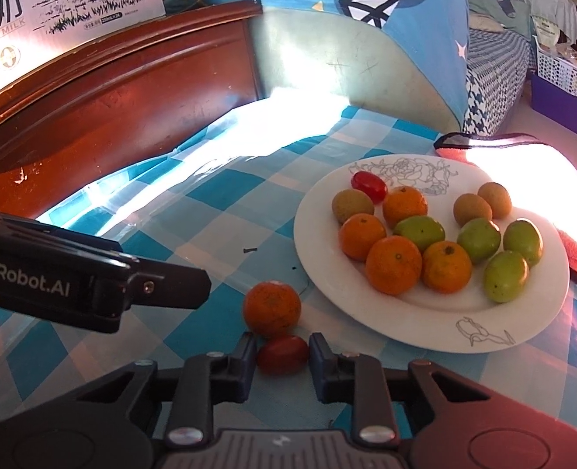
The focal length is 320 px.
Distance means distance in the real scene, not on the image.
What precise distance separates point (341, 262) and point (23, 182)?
334 millimetres

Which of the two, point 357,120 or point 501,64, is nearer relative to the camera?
point 357,120

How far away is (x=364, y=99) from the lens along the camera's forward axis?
41.0 cm

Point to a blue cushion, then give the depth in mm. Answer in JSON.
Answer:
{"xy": [425, 35], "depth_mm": 298}

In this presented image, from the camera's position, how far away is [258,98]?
507mm

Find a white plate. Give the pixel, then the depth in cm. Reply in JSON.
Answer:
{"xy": [517, 320], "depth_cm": 14.2}

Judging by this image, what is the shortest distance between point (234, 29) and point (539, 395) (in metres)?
0.53

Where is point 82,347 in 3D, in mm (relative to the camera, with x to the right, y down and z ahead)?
(-144, 76, 184)

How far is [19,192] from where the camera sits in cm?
26.2

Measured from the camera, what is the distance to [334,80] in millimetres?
420

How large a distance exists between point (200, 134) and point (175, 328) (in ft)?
1.05

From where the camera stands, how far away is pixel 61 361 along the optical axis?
0.18 metres

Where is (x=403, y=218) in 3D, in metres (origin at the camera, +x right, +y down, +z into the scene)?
(0.077, -0.012, 0.209)

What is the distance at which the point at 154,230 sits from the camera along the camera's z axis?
26.8cm

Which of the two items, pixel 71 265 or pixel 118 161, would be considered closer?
pixel 71 265

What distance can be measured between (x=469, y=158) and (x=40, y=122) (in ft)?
1.45

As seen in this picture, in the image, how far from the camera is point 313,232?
218 millimetres

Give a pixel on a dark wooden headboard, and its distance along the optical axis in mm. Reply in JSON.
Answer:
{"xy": [110, 101], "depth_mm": 317}

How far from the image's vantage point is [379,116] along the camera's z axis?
392 millimetres

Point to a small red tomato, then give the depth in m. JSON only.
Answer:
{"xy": [284, 353], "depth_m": 0.140}

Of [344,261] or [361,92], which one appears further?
[361,92]
